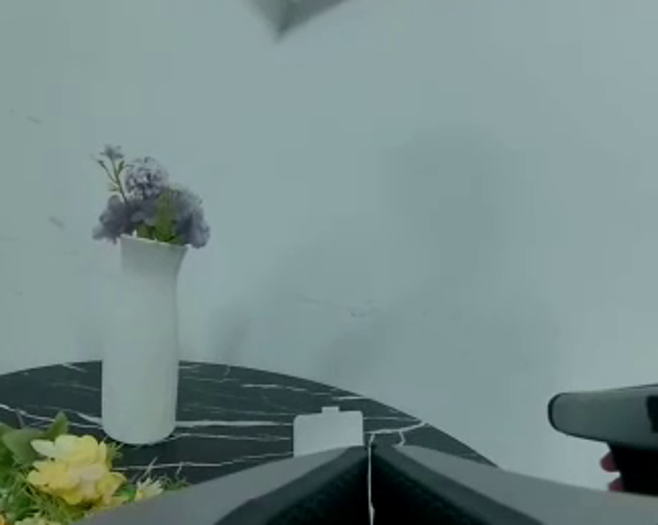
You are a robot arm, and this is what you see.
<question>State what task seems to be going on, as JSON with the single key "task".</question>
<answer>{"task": "unclear, possibly handling or arranging items on a dark marbled table"}</answer>
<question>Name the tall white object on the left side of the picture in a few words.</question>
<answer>A white flower vase</answer>
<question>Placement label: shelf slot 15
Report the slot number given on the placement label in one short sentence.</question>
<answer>The label gives slot 15.</answer>
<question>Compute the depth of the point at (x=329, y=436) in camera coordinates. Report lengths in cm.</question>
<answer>28.6</answer>
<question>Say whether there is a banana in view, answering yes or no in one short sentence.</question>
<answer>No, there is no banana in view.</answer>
